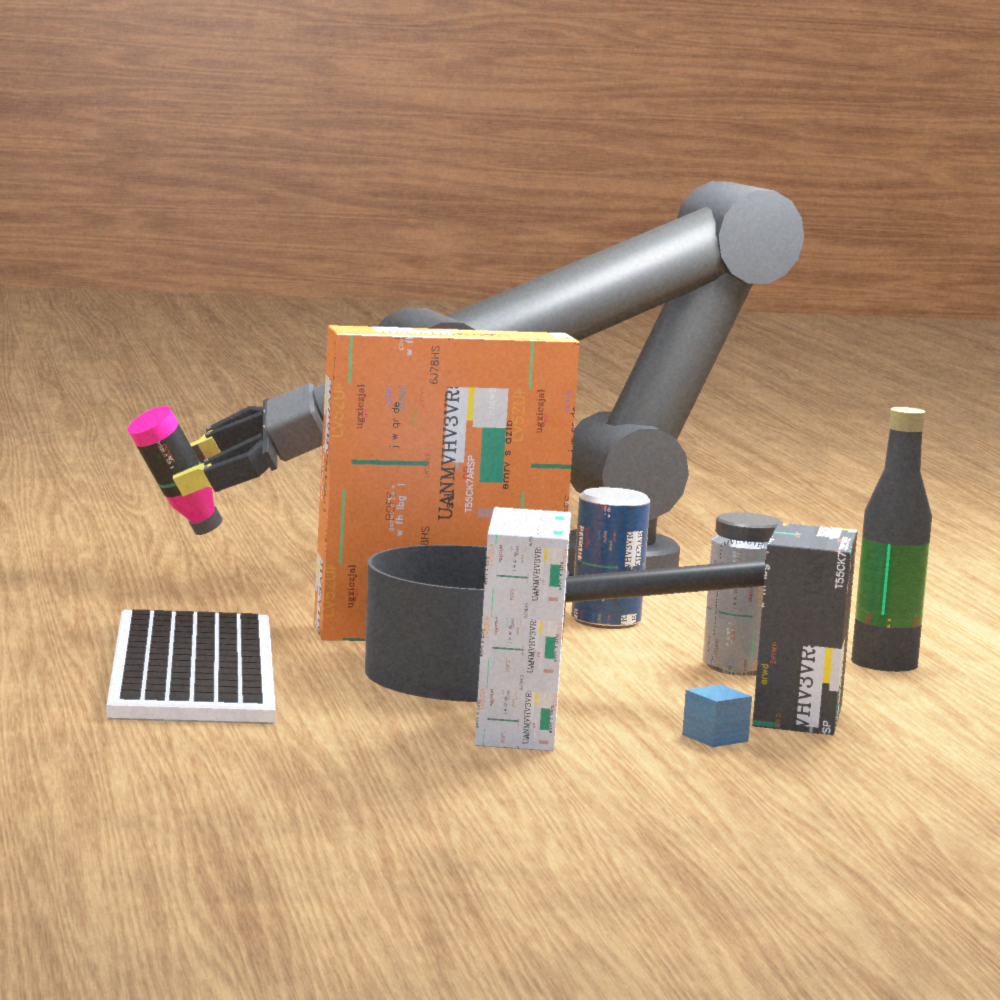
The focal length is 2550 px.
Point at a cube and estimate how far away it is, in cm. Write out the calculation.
Position in the image: (717, 715)
Edges: (684, 713), (749, 718)
Size in pixels = sqrt((749 - 684)^2 + (718 - 713)^2) = 65 px
Real size: about 5.1 cm
Depth = focal length * real size / size in pixels = 2550 * 5.1 / 65 = 200.1 cm
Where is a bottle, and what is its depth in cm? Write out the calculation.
Position in the image: (170, 461)
Edges: (145, 413), (211, 530)
Size in pixels = sqrt((211 - 145)^2 + (530 - 413)^2) = 134 px
Real size: about 12.9 cm
Depth = focal length * real size / size in pixels = 2550 * 12.9 / 134 = 245.5 cm
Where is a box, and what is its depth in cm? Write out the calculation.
Position in the image: (804, 628)
Edges: (795, 730), (813, 526)
Size in pixels = sqrt((813 - 795)^2 + (730 - 526)^2) = 205 px
Real size: about 16.9 cm
Depth = focal length * real size / size in pixels = 2550 * 16.9 / 205 = 210.2 cm
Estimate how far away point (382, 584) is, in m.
2.104
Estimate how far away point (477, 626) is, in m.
2.074
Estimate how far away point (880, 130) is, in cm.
496.1
